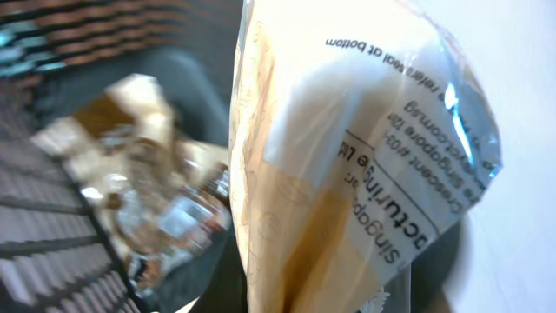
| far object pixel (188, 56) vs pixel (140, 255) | pixel (188, 56) |
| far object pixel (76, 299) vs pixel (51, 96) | pixel (51, 96) |
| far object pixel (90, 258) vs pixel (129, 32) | pixel (129, 32) |
